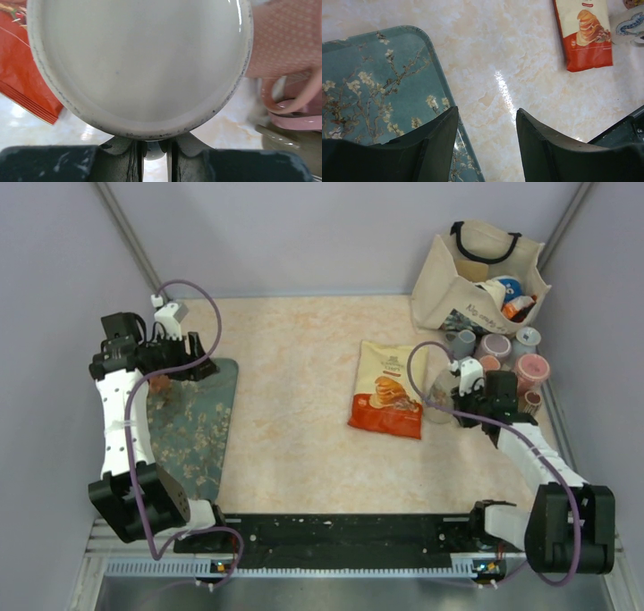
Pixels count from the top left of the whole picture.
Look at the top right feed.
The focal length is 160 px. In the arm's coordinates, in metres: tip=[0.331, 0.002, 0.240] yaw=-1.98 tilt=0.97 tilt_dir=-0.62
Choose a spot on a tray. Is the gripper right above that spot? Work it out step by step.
Tray: pixel (379, 75)
Where the gripper would land: (457, 106)
Error right in the picture ≈ -0.150 m
Error up in the picture ≈ 0.059 m
Picture right, in the arm's axes = (cos(yaw), sin(yaw)) = (cos(-1.98), sin(-1.98)) = (-0.398, -0.917)
Picture up, in the arm's axes = (-sin(yaw), cos(yaw)) = (0.917, -0.398)
Move = error right × picture right + error up × picture up = -0.150 × (-0.398, -0.917) + 0.059 × (0.917, -0.398) = (0.114, 0.114) m
Goal = tip + move = (0.331, 0.002) + (0.114, 0.114) = (0.445, 0.116) m
Length of the move = √(0.114² + 0.114²) = 0.161 m
Lined up (within 0.02 m)? 0.161 ≥ 0.02, so no
